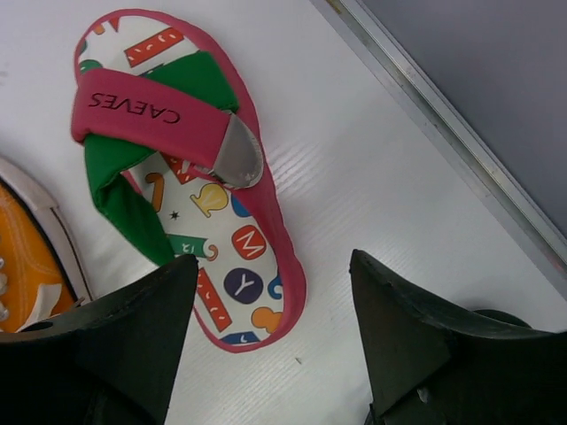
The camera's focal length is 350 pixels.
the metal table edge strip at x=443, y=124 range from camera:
0.28m
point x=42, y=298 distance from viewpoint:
0.22m
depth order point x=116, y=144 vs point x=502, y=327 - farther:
point x=116, y=144
